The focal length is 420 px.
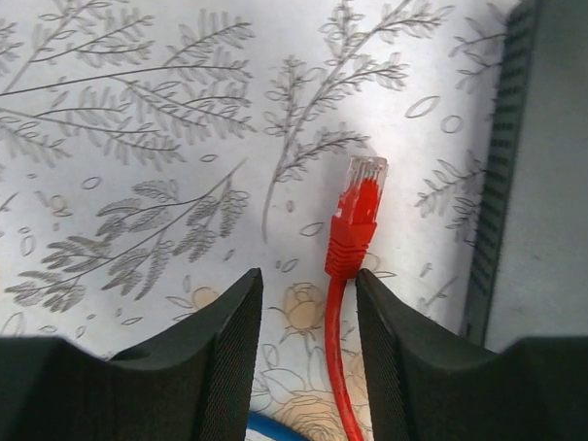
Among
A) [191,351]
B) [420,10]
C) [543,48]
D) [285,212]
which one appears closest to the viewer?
[191,351]

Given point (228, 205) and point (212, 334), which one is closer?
point (212, 334)

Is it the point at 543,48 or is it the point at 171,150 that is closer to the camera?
the point at 543,48

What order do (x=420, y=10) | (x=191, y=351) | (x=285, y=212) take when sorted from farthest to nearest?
1. (x=285, y=212)
2. (x=420, y=10)
3. (x=191, y=351)

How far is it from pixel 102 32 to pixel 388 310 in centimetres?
13.3

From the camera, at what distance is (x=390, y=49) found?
13.3 centimetres

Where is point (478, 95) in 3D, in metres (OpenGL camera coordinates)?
(0.060, 0.041, -0.132)

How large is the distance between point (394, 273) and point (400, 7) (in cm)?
8.9

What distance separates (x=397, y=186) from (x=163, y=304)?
0.101 metres

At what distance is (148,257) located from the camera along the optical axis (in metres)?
0.164

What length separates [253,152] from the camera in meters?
0.148

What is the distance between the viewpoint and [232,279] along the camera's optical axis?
6.29 inches

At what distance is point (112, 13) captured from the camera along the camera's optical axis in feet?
0.476

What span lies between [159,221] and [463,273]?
0.369 ft

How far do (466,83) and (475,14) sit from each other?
0.068 feet

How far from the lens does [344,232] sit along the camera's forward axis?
139 mm

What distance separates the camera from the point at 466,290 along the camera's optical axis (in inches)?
5.76

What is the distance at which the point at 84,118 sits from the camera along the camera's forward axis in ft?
0.509

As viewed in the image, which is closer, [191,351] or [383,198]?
[191,351]

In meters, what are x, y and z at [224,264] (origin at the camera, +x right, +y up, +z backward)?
(-0.026, -0.017, -0.159)

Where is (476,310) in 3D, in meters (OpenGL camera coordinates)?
(0.059, -0.029, -0.131)

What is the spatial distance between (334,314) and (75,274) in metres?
0.104

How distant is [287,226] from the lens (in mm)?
152
